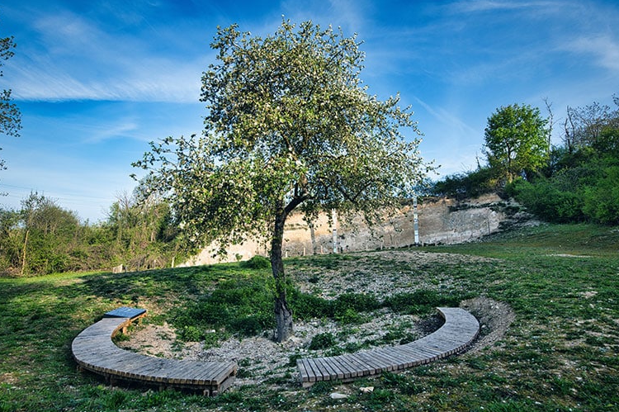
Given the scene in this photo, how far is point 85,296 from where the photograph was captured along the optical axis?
16.6 meters

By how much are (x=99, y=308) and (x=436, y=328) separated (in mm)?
13907

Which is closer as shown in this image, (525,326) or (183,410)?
(183,410)

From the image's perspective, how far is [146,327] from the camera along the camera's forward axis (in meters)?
13.7

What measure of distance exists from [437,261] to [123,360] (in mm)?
18390

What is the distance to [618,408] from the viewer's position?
194 inches

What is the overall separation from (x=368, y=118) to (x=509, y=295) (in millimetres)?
8514

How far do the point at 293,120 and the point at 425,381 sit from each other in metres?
8.91

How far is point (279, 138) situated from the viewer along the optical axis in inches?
516

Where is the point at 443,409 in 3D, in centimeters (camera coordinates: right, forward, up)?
(206, 524, -312)

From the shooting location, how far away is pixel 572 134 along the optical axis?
177ft

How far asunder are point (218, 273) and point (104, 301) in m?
6.70

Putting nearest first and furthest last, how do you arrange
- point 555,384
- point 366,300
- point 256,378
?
point 555,384
point 256,378
point 366,300

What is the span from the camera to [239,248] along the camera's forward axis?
148ft

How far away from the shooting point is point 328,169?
39.9 feet

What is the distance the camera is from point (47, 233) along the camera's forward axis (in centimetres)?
3446

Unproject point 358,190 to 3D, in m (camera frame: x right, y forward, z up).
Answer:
(1.94, 13.46, 0.63)

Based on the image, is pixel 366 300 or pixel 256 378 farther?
pixel 366 300

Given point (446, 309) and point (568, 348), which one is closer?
point (568, 348)

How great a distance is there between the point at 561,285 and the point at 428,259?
994 centimetres

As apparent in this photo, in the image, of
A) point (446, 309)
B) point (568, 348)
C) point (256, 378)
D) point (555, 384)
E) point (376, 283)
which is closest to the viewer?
point (555, 384)

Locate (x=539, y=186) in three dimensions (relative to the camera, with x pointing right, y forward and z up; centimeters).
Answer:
(2655, 3939, 232)

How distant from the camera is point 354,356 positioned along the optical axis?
7.89 meters
